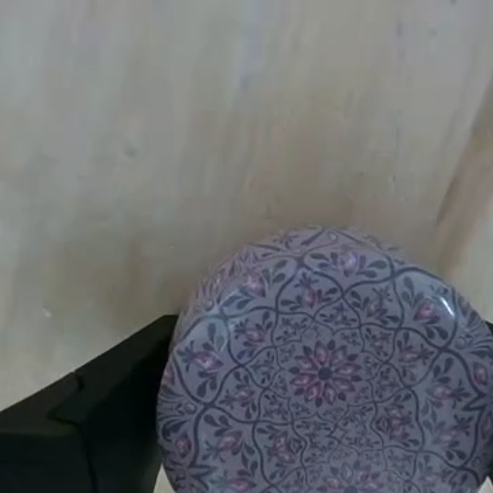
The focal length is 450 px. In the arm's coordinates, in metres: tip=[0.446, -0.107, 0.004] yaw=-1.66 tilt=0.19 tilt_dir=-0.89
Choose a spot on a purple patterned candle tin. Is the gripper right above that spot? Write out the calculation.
Purple patterned candle tin: at (332, 359)
Going straight down, the gripper lands at: (306, 328)
Error right in the image ~ -0.004 m
Error up in the image ~ 0.011 m (as if seen from straight overhead; perspective puts the point's pixel below the landing spot)
Image right, in the arm's axes = (cos(yaw), sin(yaw)) = (cos(-1.66), sin(-1.66)) = (-0.089, -0.996)
Image up, in the arm's axes = (-sin(yaw), cos(yaw)) = (0.996, -0.089)
Move = error right * image right + error up * image up = -0.004 * (-0.089, -0.996) + 0.011 * (0.996, -0.089) = (0.011, 0.003) m
Target = tip + move = (0.446, -0.107) + (0.011, 0.003) = (0.457, -0.104) m
Distance to move = sqrt(0.011**2 + 0.003**2) = 0.011 m
Lined up (within 0.02 m)? 0.011 < 0.02, so yes
